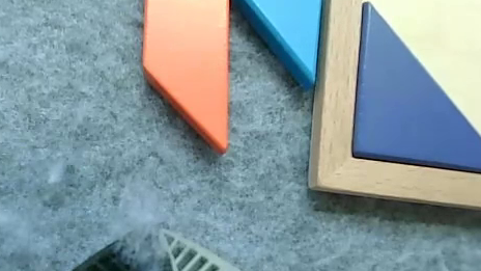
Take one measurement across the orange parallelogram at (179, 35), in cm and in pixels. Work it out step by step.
Actual span: about 2.4 cm
Endpoints: (144, 35), (228, 35)
Span in the image = 228 - 144 = 84 px
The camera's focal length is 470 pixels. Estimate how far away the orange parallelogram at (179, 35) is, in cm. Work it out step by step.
Depth = focal length * actual span / span in the image = 470 * 2.4 / 84 = 13.4 cm
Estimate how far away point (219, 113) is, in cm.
13.3
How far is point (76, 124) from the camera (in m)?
0.14
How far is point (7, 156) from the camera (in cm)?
13.8
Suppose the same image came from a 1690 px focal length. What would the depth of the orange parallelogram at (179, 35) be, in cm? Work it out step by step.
Depth = focal length * actual span / span in the image = 1690 * 2.4 / 84 = 48.3 cm
